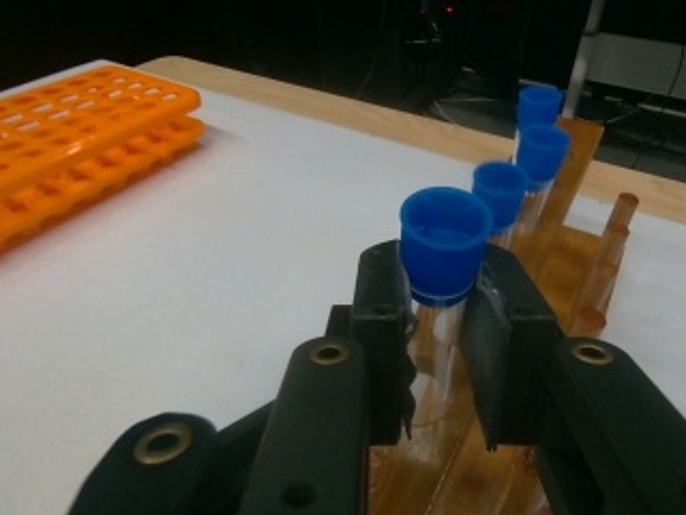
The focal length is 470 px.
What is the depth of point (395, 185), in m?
0.362
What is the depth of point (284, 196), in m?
0.350
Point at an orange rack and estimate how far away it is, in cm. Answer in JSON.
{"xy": [48, 146], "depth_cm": 31.0}
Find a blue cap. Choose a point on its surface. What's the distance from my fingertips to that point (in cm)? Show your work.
Where the fingertips would meet: pixel (423, 292), depth ≈ 11.2 cm
Blue cap: pixel (446, 217), depth ≈ 8.8 cm
Ahead = object depth - fingertip depth = 8.8 - 11.2 = -2.4 cm
Right of the fingertips ≈ 0.2 cm
Down from the fingertips ≈ -1.6 cm
Distance = √(ahead² + right² + down²) = √((-2.4)² + 0.2² + (-1.6)²) = 2.9 cm
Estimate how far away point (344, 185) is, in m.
0.362
